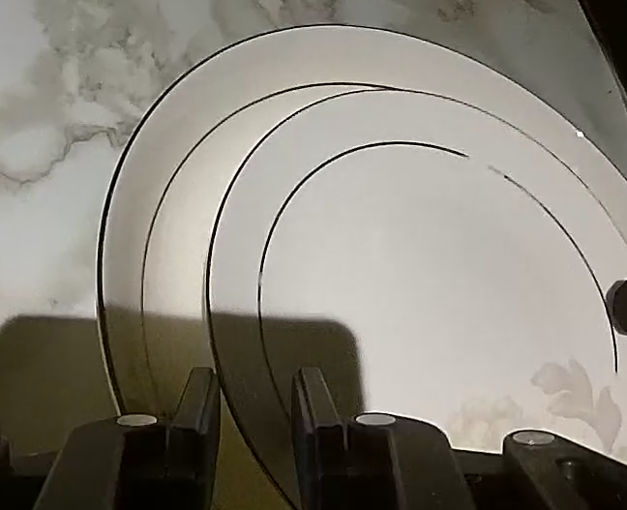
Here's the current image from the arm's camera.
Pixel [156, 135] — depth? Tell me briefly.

Estimated at 18.9 centimeters.

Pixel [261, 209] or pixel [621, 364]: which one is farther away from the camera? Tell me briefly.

Farther: pixel [621, 364]

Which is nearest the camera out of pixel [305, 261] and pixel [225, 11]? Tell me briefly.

Pixel [305, 261] is nearer.

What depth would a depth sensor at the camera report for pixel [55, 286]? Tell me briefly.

About 19.3 centimeters.

